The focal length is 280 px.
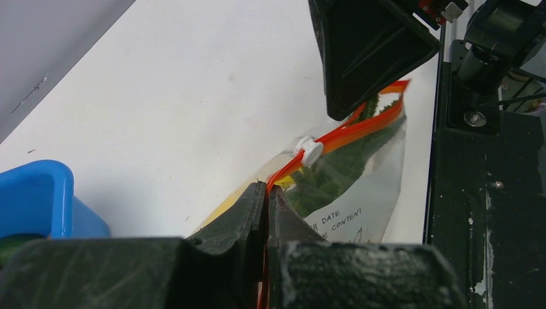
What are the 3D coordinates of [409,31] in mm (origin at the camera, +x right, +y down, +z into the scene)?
(71, -68, 149)

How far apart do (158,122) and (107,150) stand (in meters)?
0.093

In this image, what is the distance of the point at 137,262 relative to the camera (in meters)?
0.032

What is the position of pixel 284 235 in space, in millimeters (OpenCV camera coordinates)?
(2, 22, 80)

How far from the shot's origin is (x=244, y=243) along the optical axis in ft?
0.239

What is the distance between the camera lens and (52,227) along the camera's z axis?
0.865 ft

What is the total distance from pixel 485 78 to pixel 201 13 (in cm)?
57.2

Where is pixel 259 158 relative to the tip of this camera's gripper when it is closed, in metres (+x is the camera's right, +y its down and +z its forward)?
(-0.021, -0.016, 0.275)

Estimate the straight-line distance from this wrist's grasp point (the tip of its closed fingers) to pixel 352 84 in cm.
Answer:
8.6

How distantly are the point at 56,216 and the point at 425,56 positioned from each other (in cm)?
33.8

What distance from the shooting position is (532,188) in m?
0.359

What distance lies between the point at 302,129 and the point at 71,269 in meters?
0.421

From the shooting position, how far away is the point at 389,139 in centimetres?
19.2

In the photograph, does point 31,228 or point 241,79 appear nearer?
point 31,228

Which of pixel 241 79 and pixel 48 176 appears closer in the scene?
pixel 48 176

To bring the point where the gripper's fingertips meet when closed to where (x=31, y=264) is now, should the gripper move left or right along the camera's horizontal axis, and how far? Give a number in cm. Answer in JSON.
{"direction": "left", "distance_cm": 2.4}

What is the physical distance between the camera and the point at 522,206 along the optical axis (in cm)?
34.9

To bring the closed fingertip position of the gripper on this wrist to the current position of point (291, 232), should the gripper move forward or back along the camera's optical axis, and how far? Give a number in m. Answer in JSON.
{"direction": "back", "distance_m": 0.067}

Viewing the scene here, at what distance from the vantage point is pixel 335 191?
0.172 m

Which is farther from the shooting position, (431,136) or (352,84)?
(431,136)

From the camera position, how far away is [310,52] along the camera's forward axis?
0.532m

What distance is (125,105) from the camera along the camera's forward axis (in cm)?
50.9

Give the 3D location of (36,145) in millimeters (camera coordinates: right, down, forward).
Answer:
(-418, -21, 481)

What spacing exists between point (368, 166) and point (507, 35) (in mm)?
310

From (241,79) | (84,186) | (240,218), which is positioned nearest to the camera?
(240,218)

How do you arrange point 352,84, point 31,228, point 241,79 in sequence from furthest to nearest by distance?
point 241,79 > point 31,228 > point 352,84

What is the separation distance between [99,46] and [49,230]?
43.1cm
